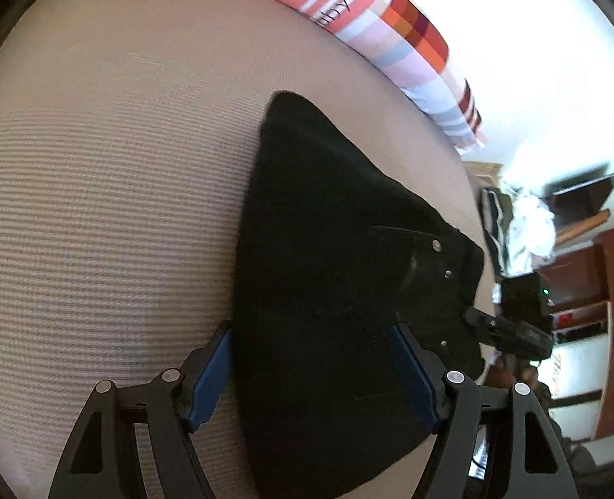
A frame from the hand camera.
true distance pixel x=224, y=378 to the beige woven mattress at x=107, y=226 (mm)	87
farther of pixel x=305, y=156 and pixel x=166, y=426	pixel x=305, y=156
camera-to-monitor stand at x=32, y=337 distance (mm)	No monitor stand visible
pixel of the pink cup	Not found
